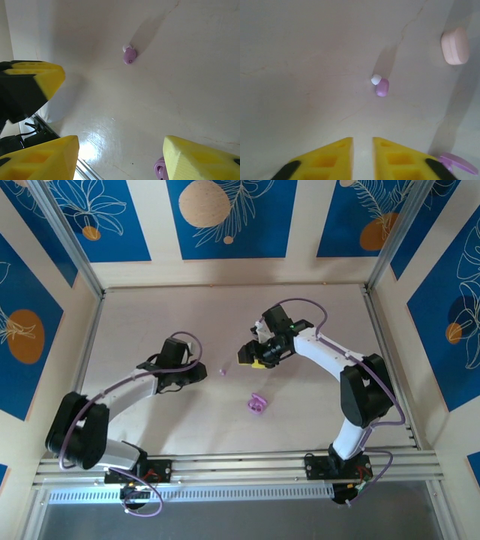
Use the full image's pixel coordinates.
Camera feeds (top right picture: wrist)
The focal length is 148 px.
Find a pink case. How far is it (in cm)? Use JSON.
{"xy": [455, 46], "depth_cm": 22.5}
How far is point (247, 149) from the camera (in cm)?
11.7
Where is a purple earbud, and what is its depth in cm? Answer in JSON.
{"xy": [382, 87], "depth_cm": 16.8}
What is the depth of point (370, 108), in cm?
17.6
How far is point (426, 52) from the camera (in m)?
0.225
